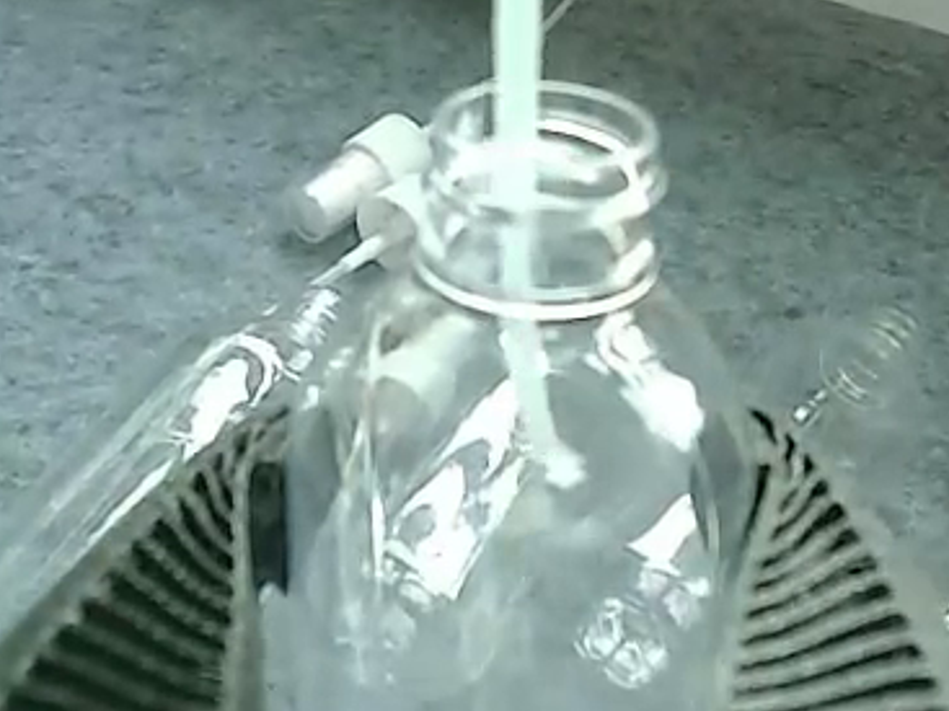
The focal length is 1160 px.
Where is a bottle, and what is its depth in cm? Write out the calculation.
Location: (446, 683)
Edges: (290, 453), (748, 453)
Apparent size = 748 - 290 = 458 px
Real size ~ 4.3 cm
Depth = focal length * real size / apparent size = 1160 * 4.3 / 458 = 10.9 cm
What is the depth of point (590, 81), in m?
0.396
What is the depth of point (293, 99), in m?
0.368
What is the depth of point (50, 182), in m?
0.324
